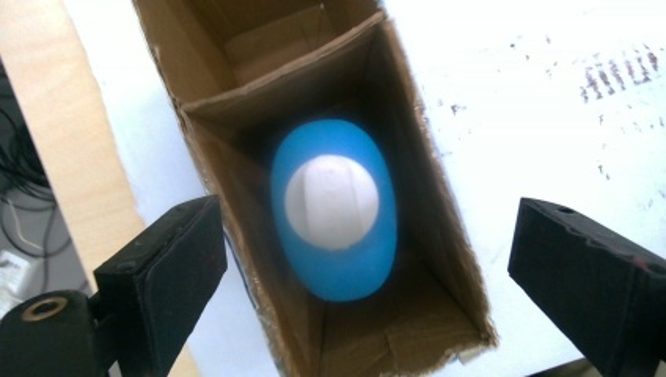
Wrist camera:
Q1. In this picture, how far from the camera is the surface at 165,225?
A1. 3.1 inches.

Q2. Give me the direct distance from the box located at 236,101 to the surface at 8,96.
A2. 46.0 inches.

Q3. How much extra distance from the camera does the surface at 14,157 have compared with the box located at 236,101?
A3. 30.9 inches.

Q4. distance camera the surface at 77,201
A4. 13.2 inches.

